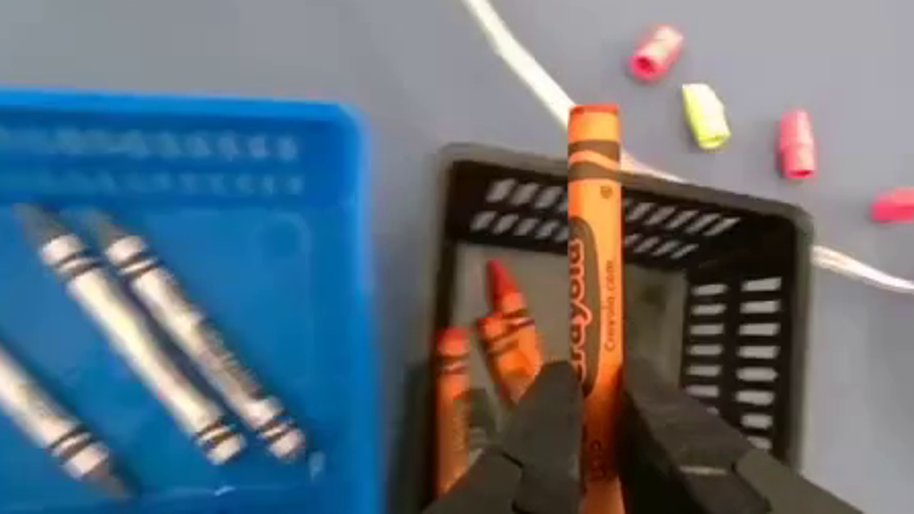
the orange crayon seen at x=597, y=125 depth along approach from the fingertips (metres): 0.01
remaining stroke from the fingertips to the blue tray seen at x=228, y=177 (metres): 0.09
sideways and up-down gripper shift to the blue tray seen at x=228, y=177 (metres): left: 0.09, up: 0.02
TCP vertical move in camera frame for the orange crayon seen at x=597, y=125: up
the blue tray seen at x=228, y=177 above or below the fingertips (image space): above
